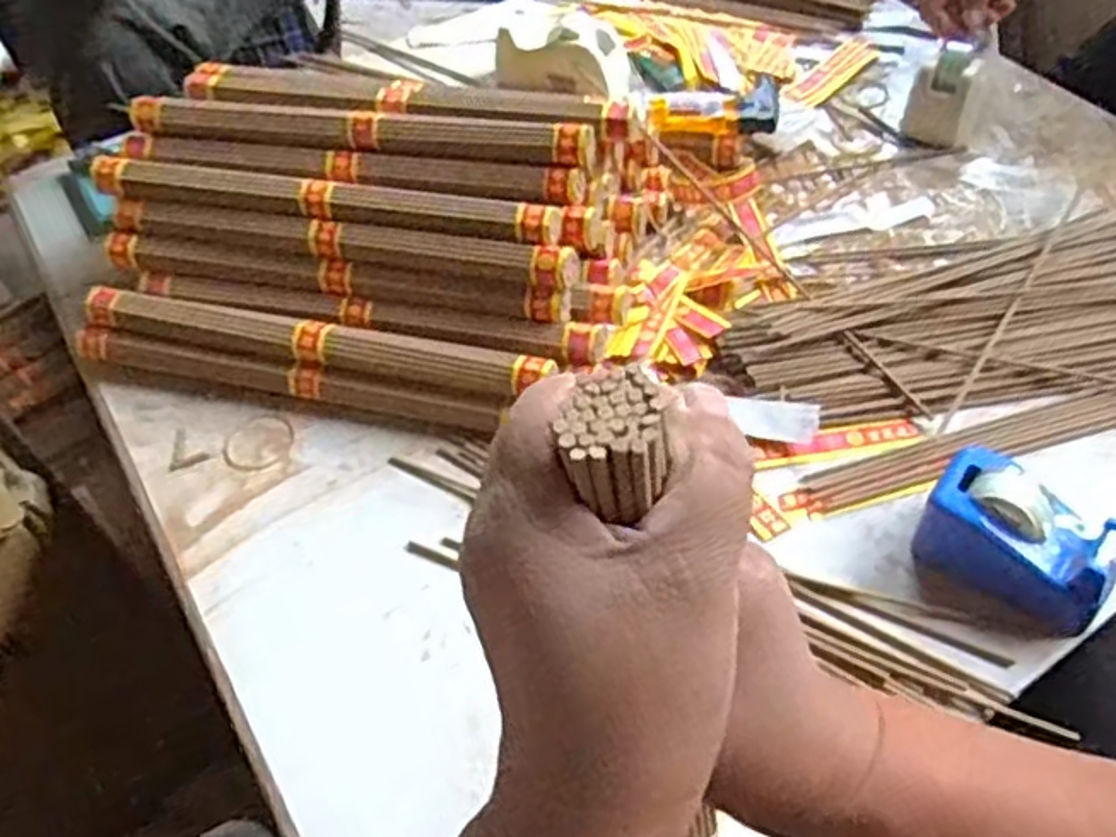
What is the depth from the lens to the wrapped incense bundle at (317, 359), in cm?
62.2
